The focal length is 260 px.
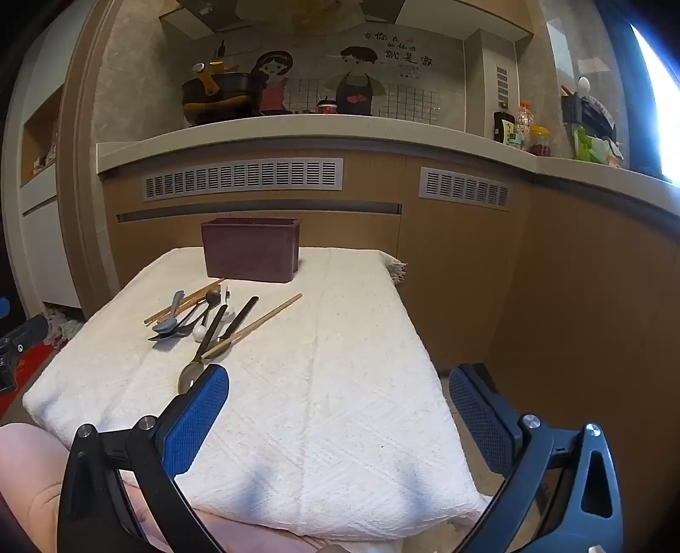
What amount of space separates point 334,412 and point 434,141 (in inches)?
23.62

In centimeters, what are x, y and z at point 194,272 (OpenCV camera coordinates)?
(-30.2, -3.3, 49.1)

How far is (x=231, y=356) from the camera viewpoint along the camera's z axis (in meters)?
0.28

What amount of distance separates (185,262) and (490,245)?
811 mm

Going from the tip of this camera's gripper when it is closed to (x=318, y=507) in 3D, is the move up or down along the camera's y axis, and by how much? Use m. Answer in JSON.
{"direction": "down", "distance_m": 0.122}

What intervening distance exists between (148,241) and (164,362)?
0.59m

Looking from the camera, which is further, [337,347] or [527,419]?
[337,347]

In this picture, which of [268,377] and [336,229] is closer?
[268,377]

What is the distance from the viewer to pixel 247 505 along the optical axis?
13.4 cm

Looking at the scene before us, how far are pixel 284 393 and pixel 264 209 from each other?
0.51m

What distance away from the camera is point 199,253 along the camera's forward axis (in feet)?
1.96

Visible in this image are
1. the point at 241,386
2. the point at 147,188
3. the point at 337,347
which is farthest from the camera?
the point at 147,188

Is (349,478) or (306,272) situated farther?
(306,272)

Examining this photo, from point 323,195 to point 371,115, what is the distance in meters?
0.68

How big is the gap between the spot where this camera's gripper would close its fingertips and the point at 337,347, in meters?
0.19

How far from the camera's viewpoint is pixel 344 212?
24.79 inches

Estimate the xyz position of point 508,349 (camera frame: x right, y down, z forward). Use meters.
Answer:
(0.565, 0.200, 0.722)

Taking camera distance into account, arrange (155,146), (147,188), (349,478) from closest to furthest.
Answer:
1. (349,478)
2. (155,146)
3. (147,188)

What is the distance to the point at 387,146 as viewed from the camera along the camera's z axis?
556mm

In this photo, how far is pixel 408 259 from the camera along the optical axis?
68.1cm

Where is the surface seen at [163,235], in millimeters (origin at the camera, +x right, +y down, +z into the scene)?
(-520, -158, 641)

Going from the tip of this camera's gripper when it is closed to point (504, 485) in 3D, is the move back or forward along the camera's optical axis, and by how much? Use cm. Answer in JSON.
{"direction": "back", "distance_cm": 8.7}

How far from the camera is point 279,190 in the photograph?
602 mm

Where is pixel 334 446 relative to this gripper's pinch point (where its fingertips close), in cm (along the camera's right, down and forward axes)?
(-0.5, 9.6, 6.3)

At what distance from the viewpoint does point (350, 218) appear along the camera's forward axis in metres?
0.64

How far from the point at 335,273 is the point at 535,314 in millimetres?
589

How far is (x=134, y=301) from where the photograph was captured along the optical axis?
37.3cm
